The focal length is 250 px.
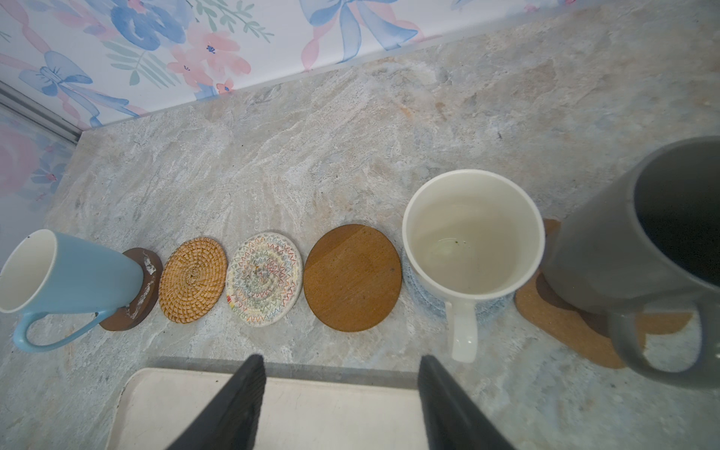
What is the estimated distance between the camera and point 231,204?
14.45 inches

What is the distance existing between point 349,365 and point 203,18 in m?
0.489

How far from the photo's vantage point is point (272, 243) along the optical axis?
31.7 cm

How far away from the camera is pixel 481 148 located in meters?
0.290

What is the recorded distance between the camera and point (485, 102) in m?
0.308

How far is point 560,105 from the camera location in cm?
28.0

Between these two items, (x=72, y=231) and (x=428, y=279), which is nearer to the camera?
(x=428, y=279)

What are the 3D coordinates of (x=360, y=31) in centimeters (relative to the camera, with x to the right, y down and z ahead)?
(3.0, -27.7, 38.5)

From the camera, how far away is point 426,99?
1.093 feet

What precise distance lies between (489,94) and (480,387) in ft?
0.994

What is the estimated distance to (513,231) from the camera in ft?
0.581

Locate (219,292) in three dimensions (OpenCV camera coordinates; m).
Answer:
(-0.152, 0.080, 0.319)

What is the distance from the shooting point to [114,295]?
0.317 m

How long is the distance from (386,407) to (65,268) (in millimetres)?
351

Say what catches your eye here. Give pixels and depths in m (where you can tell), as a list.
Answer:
- paw coaster (564, 323): 0.212 m
- cream mug (473, 237)
- blue-grey mat (422, 296)
- grey mug (642, 234)

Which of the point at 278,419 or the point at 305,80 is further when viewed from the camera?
the point at 305,80

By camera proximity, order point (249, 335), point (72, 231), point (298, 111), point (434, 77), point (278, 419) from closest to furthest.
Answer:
point (278, 419)
point (249, 335)
point (434, 77)
point (298, 111)
point (72, 231)

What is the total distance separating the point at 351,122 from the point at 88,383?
1.592ft
